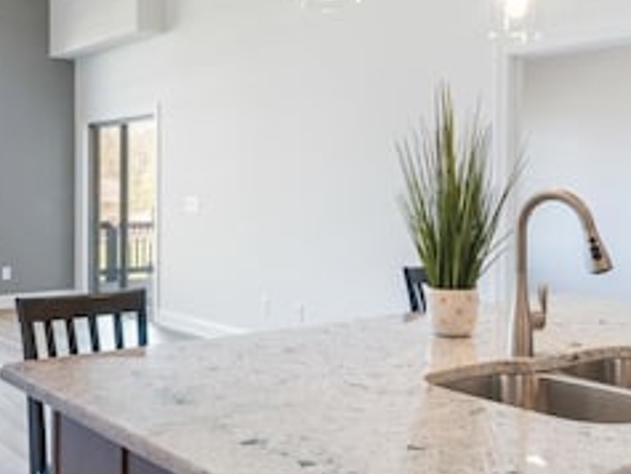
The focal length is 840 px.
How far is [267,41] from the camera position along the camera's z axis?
607cm

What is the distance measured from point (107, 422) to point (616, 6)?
356 centimetres

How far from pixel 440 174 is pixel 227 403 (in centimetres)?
91

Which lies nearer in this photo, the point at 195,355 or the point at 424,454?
the point at 424,454

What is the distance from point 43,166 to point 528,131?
4.78 metres

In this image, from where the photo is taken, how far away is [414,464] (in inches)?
48.1

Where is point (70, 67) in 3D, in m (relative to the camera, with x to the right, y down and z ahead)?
(-2.59, -1.79, 8.52)

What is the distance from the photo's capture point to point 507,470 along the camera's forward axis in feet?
3.94

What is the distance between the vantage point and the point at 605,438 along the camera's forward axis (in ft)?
4.45

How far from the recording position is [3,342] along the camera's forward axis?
6.50 meters

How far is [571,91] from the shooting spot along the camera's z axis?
6868 millimetres

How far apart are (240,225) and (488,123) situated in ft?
8.01

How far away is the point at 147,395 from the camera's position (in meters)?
1.54

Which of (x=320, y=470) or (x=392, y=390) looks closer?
(x=320, y=470)

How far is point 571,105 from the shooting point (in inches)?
271

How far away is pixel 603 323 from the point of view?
244 cm

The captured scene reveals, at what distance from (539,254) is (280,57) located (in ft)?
9.37

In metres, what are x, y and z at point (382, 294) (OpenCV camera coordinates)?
(0.39, 0.35, 5.29)

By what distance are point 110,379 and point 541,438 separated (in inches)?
31.9

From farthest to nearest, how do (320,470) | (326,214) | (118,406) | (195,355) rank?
(326,214) → (195,355) → (118,406) → (320,470)

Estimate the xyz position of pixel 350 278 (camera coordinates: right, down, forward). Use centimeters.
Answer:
(21, 26, 550)

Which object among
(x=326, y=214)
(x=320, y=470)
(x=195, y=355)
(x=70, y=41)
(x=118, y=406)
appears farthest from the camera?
(x=70, y=41)
